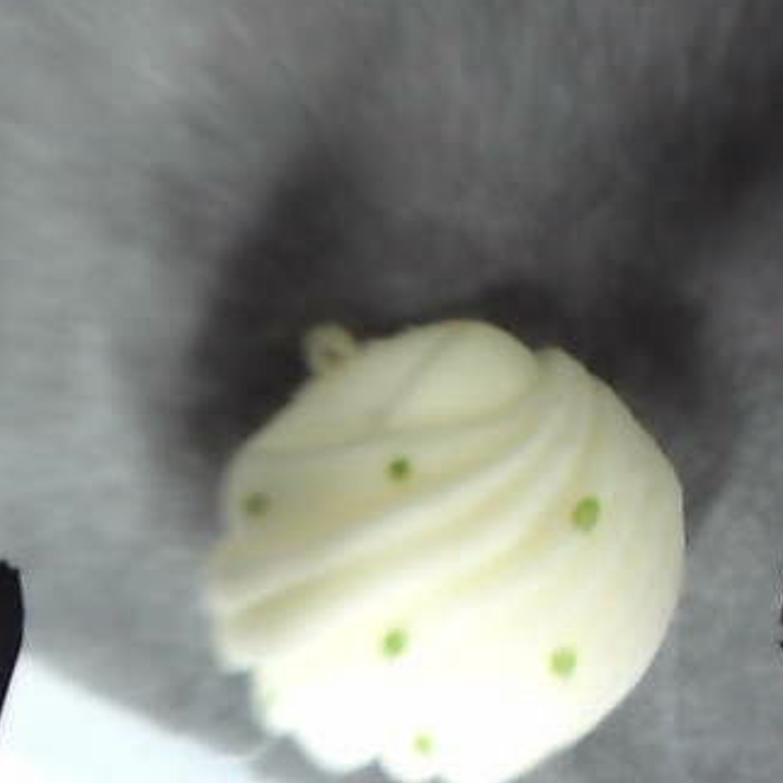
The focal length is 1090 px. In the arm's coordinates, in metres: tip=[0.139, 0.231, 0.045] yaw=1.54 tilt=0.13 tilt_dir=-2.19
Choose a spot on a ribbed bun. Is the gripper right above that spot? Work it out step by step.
Ribbed bun: at (444, 551)
Spot straight below the gripper: (411, 596)
Error right in the image ≈ 0.004 m
Error up in the image ≈ 0.006 m
Image right, in the arm's axes = (cos(yaw), sin(yaw)) = (cos(1.54), sin(1.54)) = (0.031, 1.000)
Image up, in the arm's axes = (-sin(yaw), cos(yaw)) = (-1.000, 0.031)
Move = error right × image right + error up × image up = 0.004 × (0.031, 1.000) + 0.006 × (-1.000, 0.031) = (-0.006, 0.004) m
Goal = tip + move = (0.139, 0.231) + (-0.006, 0.004) = (0.133, 0.235) m
Distance to move = √((-0.006)² + 0.004²) = 0.007 m
Lined up (within 0.02 m)? 0.007 < 0.02, so yes
